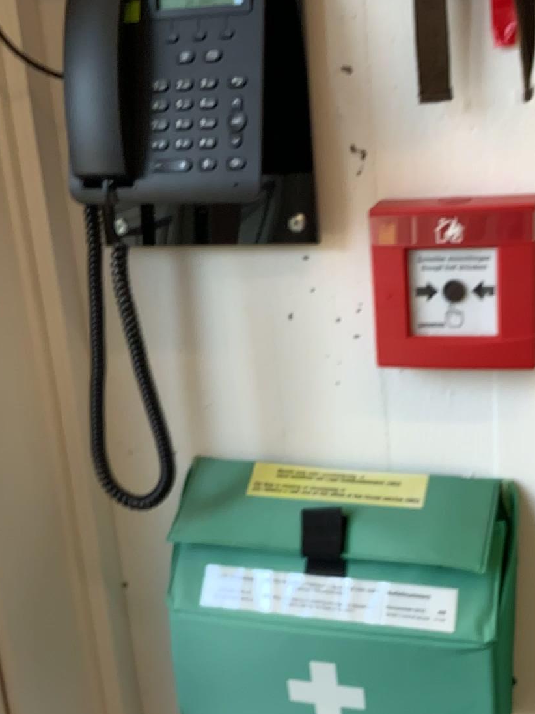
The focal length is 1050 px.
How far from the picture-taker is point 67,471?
1017mm

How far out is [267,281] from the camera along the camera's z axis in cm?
93

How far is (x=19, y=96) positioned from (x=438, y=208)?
37 cm

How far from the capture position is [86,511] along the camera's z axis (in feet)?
3.42

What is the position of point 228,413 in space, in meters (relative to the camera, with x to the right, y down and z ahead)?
(-0.04, 0.05, 0.98)

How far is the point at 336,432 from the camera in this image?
947 mm

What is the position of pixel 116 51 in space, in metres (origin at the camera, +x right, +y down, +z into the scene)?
(-0.11, -0.23, 0.82)

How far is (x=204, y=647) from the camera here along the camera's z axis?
3.09ft

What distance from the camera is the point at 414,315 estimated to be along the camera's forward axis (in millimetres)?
860

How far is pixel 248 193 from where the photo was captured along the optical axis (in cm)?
81

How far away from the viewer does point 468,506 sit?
877 mm

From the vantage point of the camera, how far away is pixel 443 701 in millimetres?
882

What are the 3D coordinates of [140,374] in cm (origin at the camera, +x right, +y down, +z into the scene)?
(-11, 2, 93)

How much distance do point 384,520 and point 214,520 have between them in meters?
0.16
